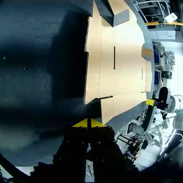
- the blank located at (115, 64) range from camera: 13.3 cm
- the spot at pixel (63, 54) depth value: 7.7 cm
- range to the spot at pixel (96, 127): 8.2 cm
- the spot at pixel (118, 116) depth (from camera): 17.6 cm
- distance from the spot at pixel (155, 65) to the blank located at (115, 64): 453.1 cm
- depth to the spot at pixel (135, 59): 19.6 cm
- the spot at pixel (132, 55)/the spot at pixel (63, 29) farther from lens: The spot at pixel (132, 55)
